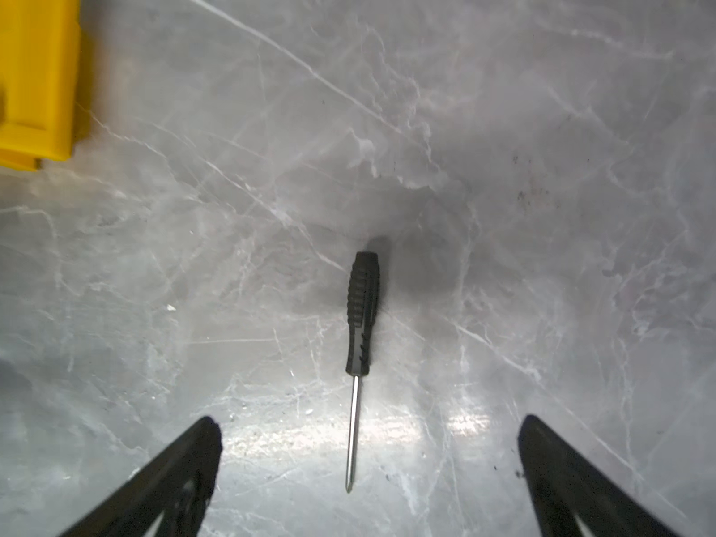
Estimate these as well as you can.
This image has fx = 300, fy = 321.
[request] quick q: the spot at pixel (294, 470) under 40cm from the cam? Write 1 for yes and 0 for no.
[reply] 1
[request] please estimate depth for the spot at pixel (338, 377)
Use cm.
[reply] Approximately 20.4cm.
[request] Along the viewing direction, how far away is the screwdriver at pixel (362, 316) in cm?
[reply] Approximately 18.6cm.
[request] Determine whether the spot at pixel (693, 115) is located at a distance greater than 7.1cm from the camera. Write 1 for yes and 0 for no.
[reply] 1
